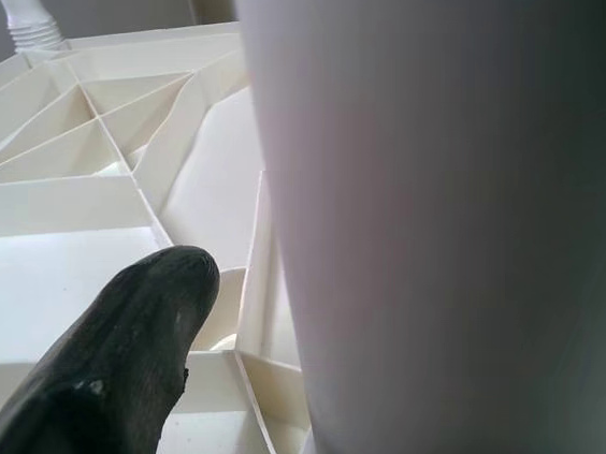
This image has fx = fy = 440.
**Question:** Estimate how far from the lens the leg at [443, 202] is. I need it in centimetres.
**Answer:** 5.2 cm

**Question:** Guess how far the spot at pixel [488, 158] is from the lens. I need it in centimetres.
**Answer:** 4.8 cm

**Question:** Is the spot at pixel [173, 398] or the spot at pixel [575, 244] the nearer one?
**Answer:** the spot at pixel [575, 244]

**Question:** How far is the spot at pixel [388, 138] from where the picture was taken (centimetres)?
**Answer:** 5.1 cm

**Question:** does the camera sit more than 20 cm from the spot at pixel [206, 303]
**Answer:** no

**Question:** What's the camera's distance to the spot at pixel [553, 53] (centimetres)?
**Answer:** 4.2 cm

**Question:** how far between the spot at pixel [419, 104] and the leg at [443, 202]
I need it in centimetres.
**Answer:** 1.2 cm

**Question:** Estimate depth: the spot at pixel [419, 104]. I need it in centimetres.
**Answer:** 4.8 cm

